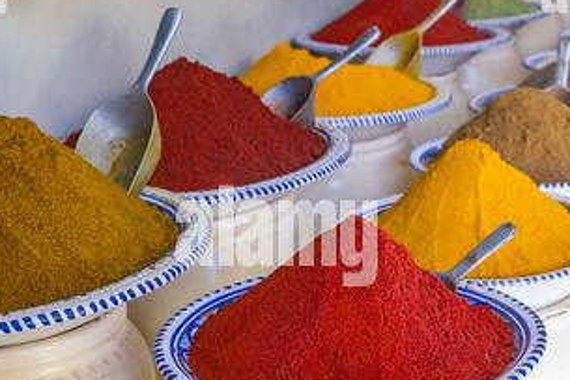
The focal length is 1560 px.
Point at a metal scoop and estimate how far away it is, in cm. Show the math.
Pixel: (129, 124)
Edge pixels: (111, 178), (172, 8)
Apparent span = √((172 − 111)² + (178 − 8)²) = 181 px
Actual span ≈ 22.3 cm
Distance = focal length × actual span ÷ apparent span = 1560 × 22.3 ÷ 181 = 192.2 cm
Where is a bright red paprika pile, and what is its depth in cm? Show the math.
Pixel: (352, 336)
Edge pixels: (195, 343), (509, 328)
Apparent span = √((509 − 195)² + (343 − 328)²) = 314 px
Actual span ≈ 30.6 cm
Distance = focal length × actual span ÷ apparent span = 1560 × 30.6 ÷ 314 = 152.0 cm
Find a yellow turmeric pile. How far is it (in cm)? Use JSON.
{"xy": [481, 210], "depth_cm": 180.6}
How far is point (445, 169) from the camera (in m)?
1.86
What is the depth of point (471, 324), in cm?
157.8
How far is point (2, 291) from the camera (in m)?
1.53
